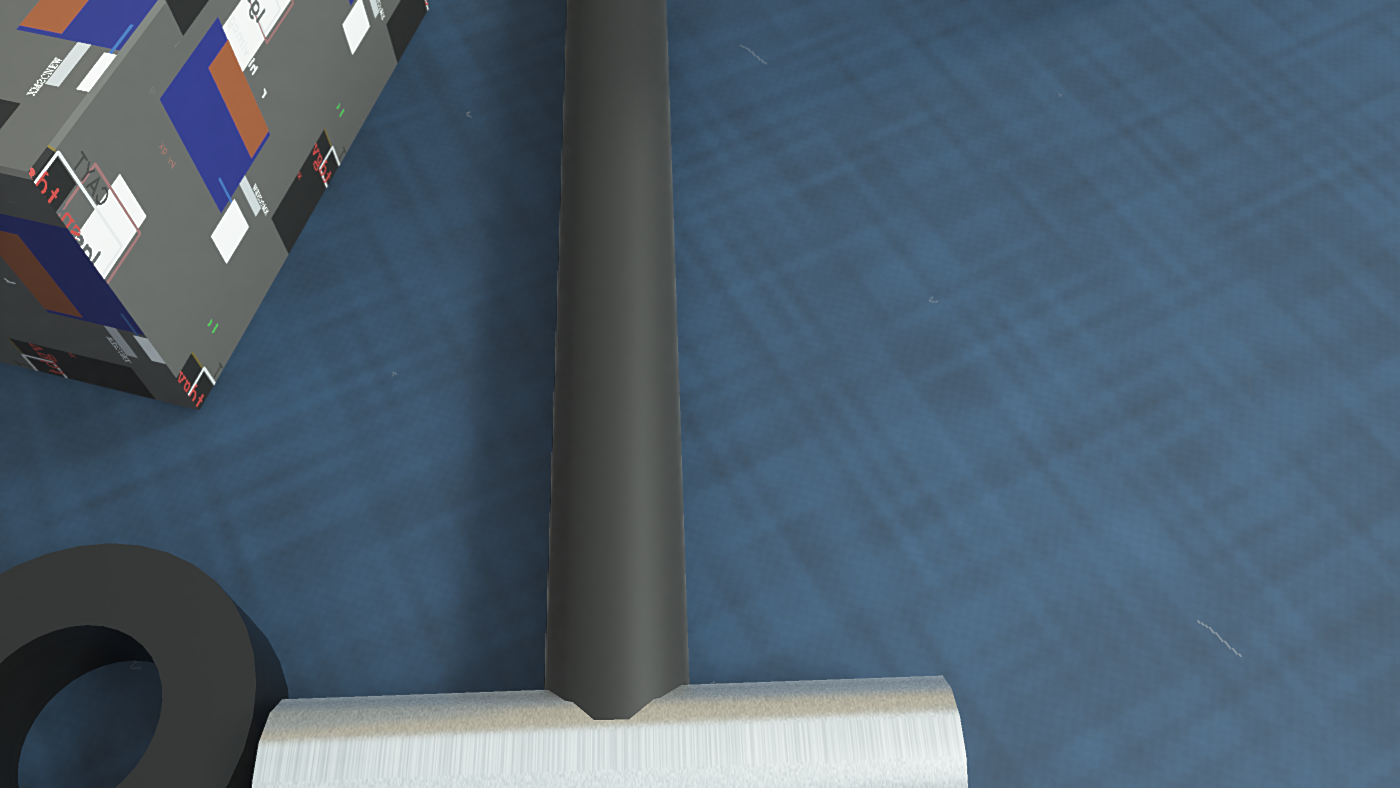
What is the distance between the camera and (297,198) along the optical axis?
259mm

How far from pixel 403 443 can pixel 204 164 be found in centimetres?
6.6

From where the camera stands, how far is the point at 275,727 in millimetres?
181

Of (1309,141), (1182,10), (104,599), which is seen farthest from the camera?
(1182,10)

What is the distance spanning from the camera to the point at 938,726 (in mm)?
180

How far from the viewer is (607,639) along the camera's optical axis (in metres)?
0.188

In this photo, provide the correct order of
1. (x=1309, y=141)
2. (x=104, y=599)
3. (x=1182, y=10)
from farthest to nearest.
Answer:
(x=1182, y=10), (x=1309, y=141), (x=104, y=599)

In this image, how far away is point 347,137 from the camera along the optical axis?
27.6cm

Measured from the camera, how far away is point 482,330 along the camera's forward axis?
0.251 m

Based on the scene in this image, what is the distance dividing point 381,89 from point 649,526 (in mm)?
150

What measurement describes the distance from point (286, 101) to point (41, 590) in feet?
0.362

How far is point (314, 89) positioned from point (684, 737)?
0.166m

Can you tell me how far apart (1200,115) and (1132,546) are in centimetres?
12.3

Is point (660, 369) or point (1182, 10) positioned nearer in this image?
point (660, 369)

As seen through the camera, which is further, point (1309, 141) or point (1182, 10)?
point (1182, 10)

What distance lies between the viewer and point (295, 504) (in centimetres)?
22.9

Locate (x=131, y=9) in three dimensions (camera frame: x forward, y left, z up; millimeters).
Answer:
(198, 98, 66)

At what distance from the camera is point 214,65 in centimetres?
21.8

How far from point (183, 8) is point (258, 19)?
25mm

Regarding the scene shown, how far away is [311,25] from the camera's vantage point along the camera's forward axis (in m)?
0.248

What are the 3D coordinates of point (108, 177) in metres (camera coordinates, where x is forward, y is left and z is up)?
(0.196, 0.101, 0.037)

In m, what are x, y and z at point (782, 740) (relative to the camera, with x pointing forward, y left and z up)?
(0.179, -0.013, -0.054)
